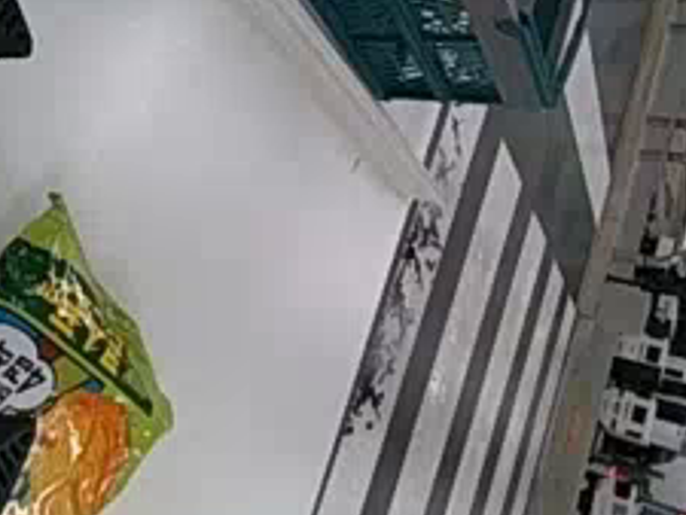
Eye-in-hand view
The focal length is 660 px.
Question: Could you estimate how far the point at [672, 419] is from the camera?
A. 42.1 feet
B. 20.7 feet
C. 14.5 feet
D. 29.5 feet
Answer: D. 29.5 feet

Question: Distance of the point at [32, 132] from the lens?
A. 1.9 feet
B. 1.0 feet
Answer: B. 1.0 feet

Question: Is the point at [126, 214] nearer the camera than the point at [373, 428], or is it the reverse?
A. the point at [126, 214]
B. the point at [373, 428]
Answer: A. the point at [126, 214]

Question: Are the camera and the point at [388, 467] separated by more than 6 feet?
A. No
B. Yes
Answer: B. Yes

Question: Report the point-to-point distance between the point at [32, 132] and the point at [672, 419].
A. 61.2 feet
B. 32.5 feet
C. 17.3 feet
Answer: B. 32.5 feet

Question: Give me the direct distance from the point at [123, 175] to the point at [388, 467].
A. 9.2 feet
B. 5.0 feet
Answer: A. 9.2 feet

Question: Between the point at [638, 348] and the point at [123, 175], which is nearer the lens?
A. the point at [638, 348]
B. the point at [123, 175]
Answer: B. the point at [123, 175]

